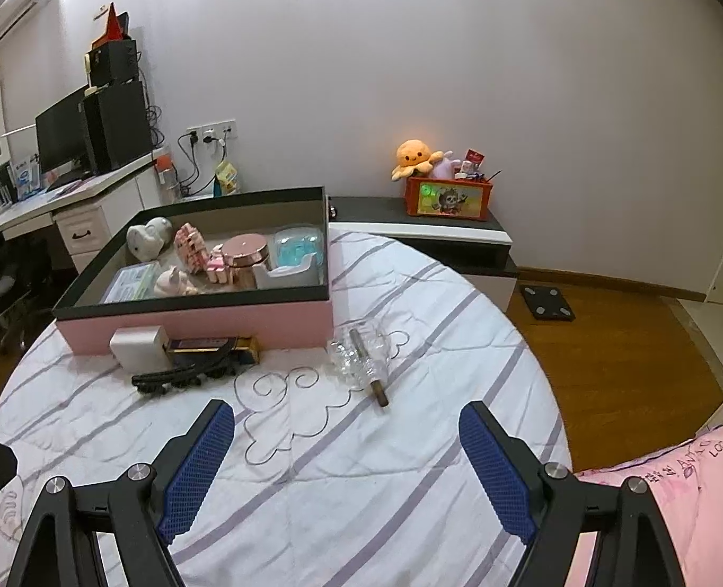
the spot at (320, 121) depth beyond the dark gold-lettered bar at (213, 346) = 98.2 centimetres
the white tape holder at (288, 274) depth estimate = 25.4 centimetres
camera range to the round table at (351, 486) = 16.7 centimetres
the white figurine at (148, 235) z distance from camera = 35.1 centimetres
point-to-point distance the white charger block at (139, 346)–the white figurine at (148, 235) = 20.4 centimetres
the white charger block at (139, 346) z-depth = 21.5 centimetres
more distant: the spot at (184, 344) or the rose-gold lidded jar at (245, 258) = the rose-gold lidded jar at (245, 258)
depth margin the spot at (544, 353) over the spot at (267, 501) = 104.2 centimetres
